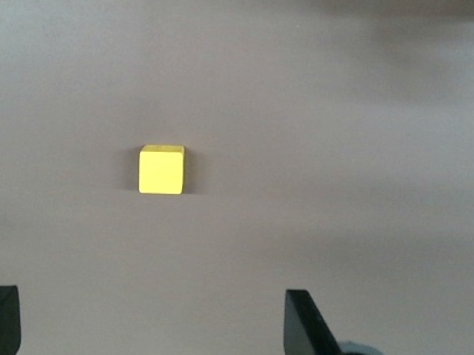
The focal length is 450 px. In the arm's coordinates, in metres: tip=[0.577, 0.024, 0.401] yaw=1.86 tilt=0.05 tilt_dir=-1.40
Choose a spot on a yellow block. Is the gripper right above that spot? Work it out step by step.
Yellow block: pixel (162, 169)
Where the gripper would land: (189, 147)
Gap right in the picture ≈ -0.028 m
Gap up in the picture ≈ -0.018 m
Picture right, in the arm's axes = (cos(yaw), sin(yaw)) = (cos(1.86), sin(1.86)) = (-0.285, 0.958)
Picture up, in the arm's axes = (-sin(yaw), cos(yaw)) = (-0.958, -0.285)
Move = gap right × picture right + gap up × picture up = -0.028 × (-0.285, 0.958) + (-0.018) × (-0.958, -0.285) = (0.025, -0.022) m
New position = tip + move = (0.577, 0.024) + (0.025, -0.022) = (0.602, 0.002) m
Distance to move = √(0.025² + (-0.022)²) = 0.033 m
Lined up (within 0.02 m)? 0.033 ≥ 0.02, so no
